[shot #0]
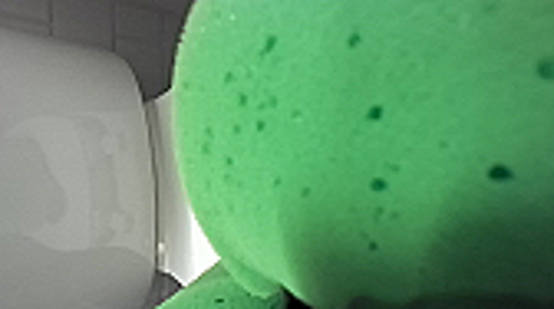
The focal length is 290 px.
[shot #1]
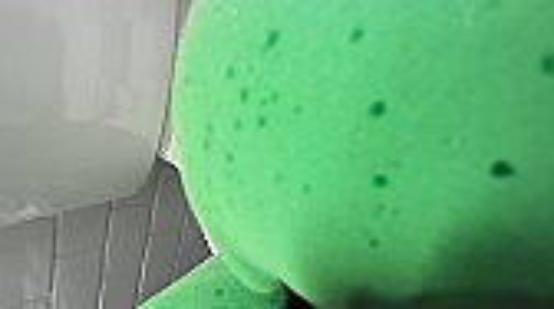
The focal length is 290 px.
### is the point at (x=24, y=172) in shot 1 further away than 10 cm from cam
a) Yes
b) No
a

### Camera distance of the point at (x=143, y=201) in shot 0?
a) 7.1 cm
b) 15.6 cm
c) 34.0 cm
c

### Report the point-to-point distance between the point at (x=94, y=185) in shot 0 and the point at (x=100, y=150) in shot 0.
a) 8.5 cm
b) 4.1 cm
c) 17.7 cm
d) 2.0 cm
b

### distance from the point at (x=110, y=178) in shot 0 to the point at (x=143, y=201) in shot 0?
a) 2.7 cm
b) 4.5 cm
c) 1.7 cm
b

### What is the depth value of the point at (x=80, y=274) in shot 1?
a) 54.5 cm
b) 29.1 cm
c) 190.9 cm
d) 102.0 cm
a

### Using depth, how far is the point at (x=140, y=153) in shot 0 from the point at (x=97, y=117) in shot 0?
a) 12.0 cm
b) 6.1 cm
b

